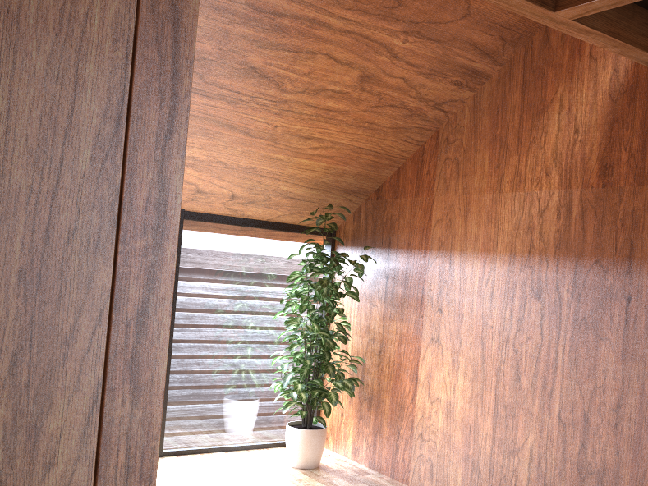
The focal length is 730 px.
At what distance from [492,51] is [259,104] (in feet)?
4.20

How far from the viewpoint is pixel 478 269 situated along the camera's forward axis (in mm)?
4031

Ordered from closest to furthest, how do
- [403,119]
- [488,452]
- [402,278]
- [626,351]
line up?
1. [626,351]
2. [488,452]
3. [403,119]
4. [402,278]

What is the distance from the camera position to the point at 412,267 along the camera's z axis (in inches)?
177

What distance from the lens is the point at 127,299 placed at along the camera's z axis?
54.7 inches

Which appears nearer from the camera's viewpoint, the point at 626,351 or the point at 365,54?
the point at 626,351

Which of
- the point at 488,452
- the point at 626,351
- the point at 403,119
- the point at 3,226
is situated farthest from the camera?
the point at 403,119

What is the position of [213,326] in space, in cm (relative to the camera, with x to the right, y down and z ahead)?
(-72, 55, 479)

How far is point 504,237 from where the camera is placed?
3.89 m

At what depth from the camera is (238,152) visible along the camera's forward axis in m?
4.23

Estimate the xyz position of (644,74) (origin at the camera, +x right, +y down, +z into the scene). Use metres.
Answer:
(1.46, -0.77, 3.28)

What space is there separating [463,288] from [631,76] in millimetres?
1435

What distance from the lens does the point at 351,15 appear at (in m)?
3.47

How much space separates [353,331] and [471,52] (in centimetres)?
204

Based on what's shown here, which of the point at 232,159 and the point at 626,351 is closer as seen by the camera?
the point at 626,351

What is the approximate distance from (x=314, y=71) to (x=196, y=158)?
894 millimetres

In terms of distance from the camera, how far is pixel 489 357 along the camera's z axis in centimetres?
390

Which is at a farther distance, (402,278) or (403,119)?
(402,278)

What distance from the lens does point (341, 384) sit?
4431mm

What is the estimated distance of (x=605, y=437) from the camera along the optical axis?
128 inches

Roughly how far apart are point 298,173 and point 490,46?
1388mm

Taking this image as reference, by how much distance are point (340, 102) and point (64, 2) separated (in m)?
2.77

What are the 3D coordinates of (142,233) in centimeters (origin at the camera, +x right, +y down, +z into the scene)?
(-34, -2, 140)
